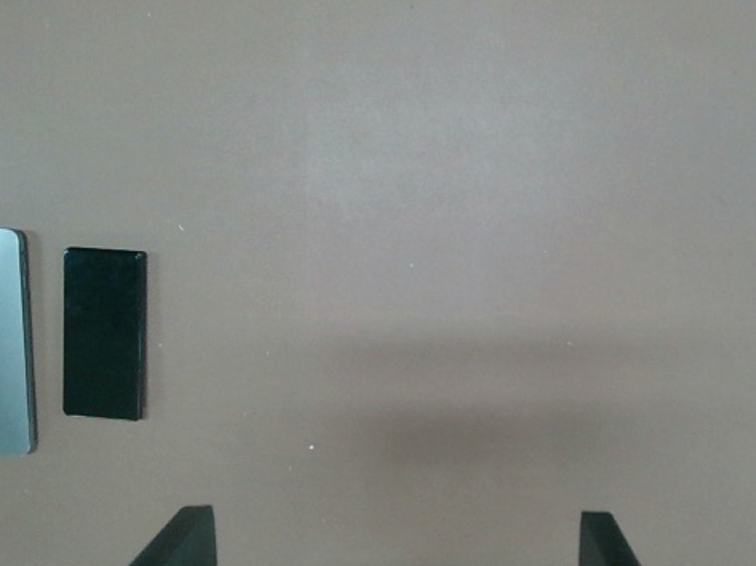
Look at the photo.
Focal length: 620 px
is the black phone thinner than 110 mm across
yes
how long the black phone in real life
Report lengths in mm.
155
